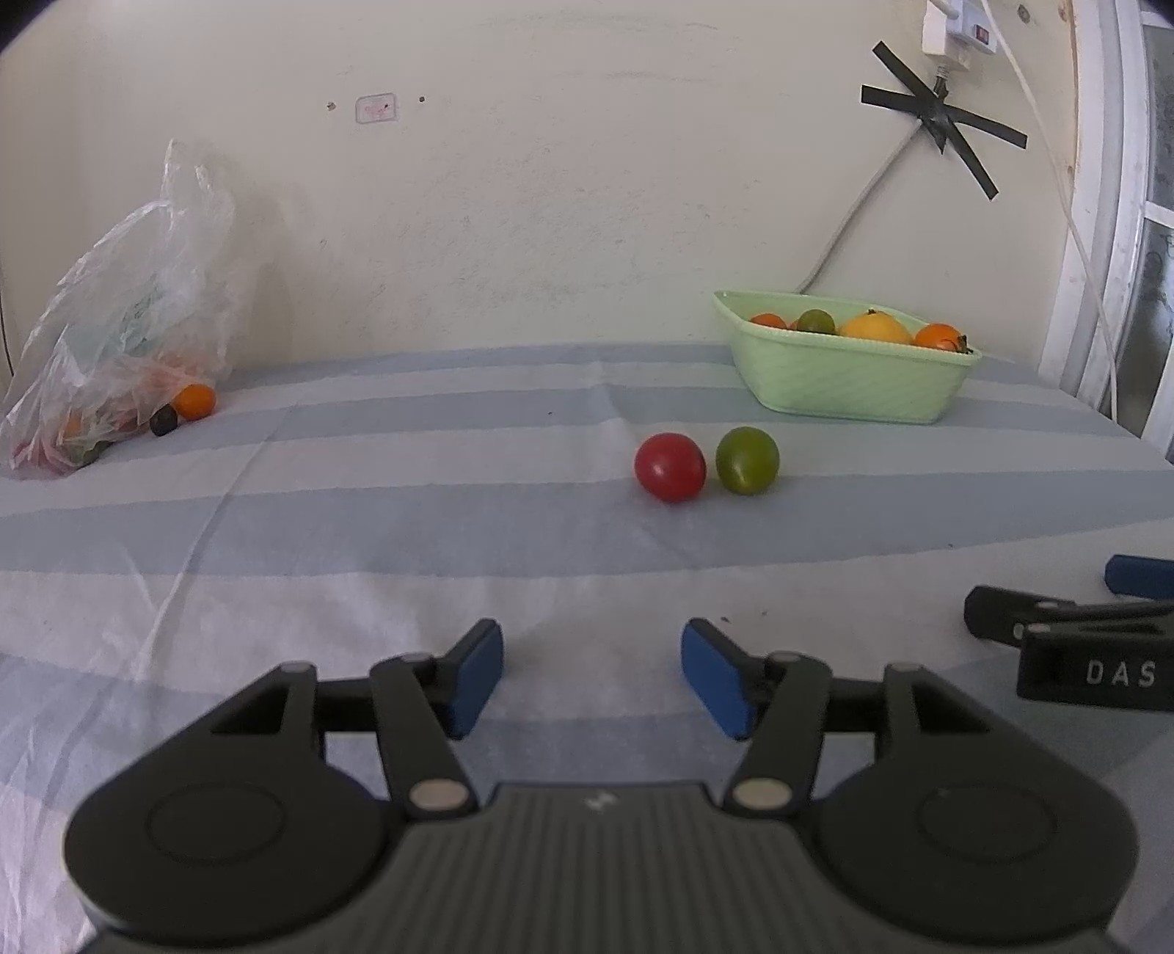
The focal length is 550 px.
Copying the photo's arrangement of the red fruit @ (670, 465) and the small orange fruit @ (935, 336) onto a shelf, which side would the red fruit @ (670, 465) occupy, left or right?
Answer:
left
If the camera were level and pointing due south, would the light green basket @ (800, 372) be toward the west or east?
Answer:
west
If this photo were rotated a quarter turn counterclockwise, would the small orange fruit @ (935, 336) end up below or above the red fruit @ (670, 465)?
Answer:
above
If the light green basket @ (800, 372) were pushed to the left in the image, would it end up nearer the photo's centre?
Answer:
yes
